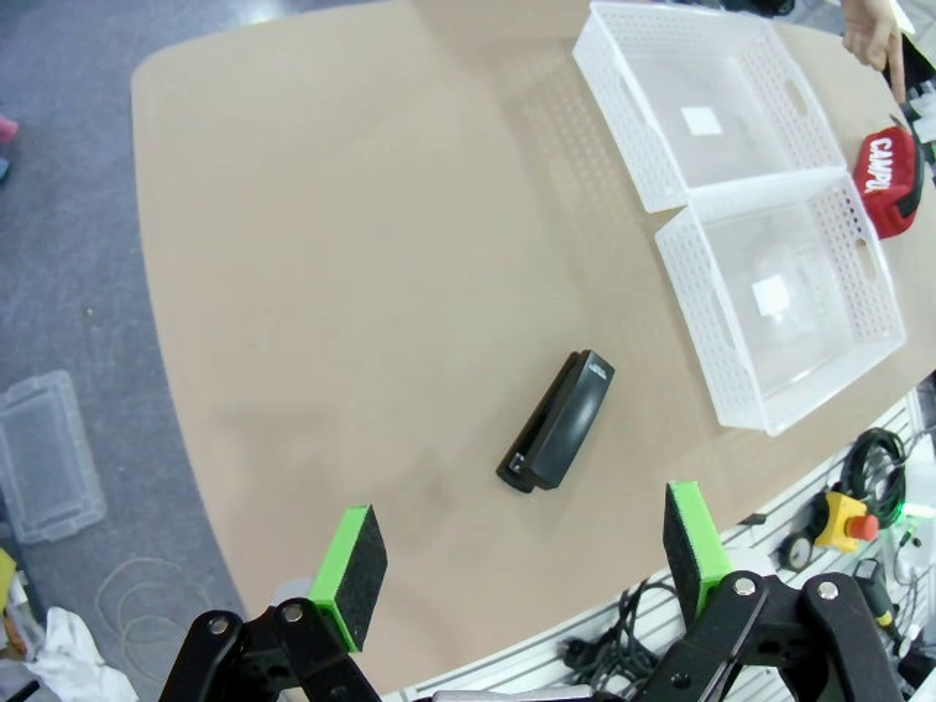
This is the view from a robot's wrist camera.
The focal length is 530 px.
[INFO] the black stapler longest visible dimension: 4.7 inches.
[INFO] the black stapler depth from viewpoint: 14.4 inches.
